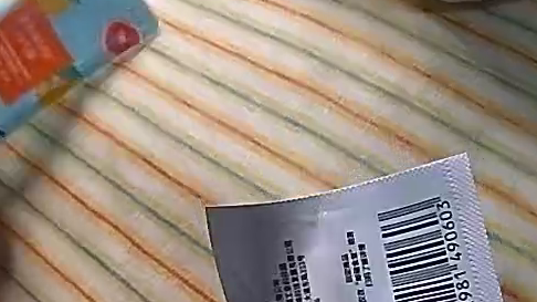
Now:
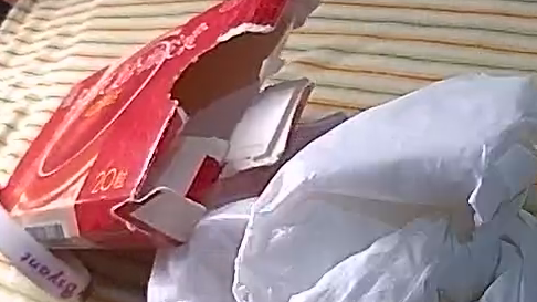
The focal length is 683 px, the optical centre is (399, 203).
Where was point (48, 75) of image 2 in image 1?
out of view
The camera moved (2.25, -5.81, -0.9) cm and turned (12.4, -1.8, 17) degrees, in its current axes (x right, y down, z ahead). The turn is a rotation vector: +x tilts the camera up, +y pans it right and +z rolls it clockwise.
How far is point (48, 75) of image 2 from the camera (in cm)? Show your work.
In image 1: out of view, so can't triangulate
Estimated depth ≈ 30.5 cm
